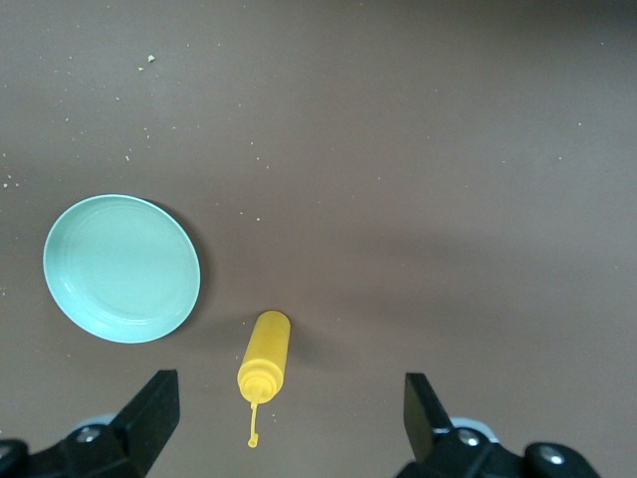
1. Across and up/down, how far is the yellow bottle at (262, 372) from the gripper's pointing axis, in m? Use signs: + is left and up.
0.046, -0.098
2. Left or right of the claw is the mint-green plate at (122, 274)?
left
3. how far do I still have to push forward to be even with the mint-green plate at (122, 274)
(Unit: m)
0.348
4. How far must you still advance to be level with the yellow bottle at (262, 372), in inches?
8.4
